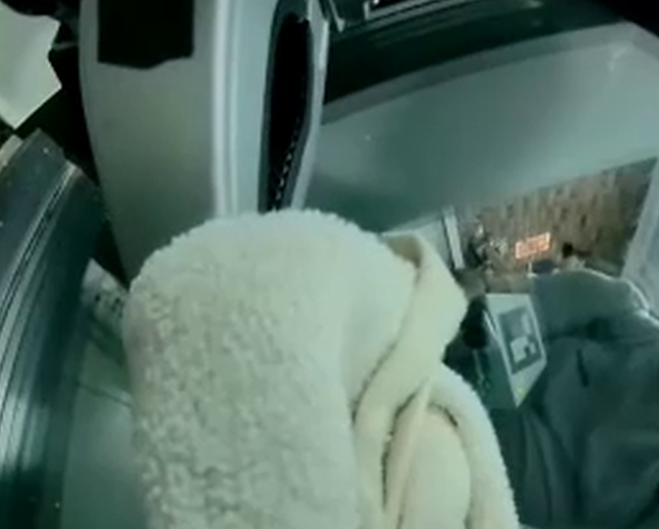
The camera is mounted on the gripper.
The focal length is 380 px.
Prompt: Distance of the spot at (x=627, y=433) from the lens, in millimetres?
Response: It's roughly 405 mm from the lens.

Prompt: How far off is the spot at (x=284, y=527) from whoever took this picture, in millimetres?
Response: 58 mm.

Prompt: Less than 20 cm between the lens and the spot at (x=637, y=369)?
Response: No.

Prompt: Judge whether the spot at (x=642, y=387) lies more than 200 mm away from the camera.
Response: Yes.

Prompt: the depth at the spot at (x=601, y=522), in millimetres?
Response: Roughly 372 mm.

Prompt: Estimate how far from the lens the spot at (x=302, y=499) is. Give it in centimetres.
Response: 6.1 cm.

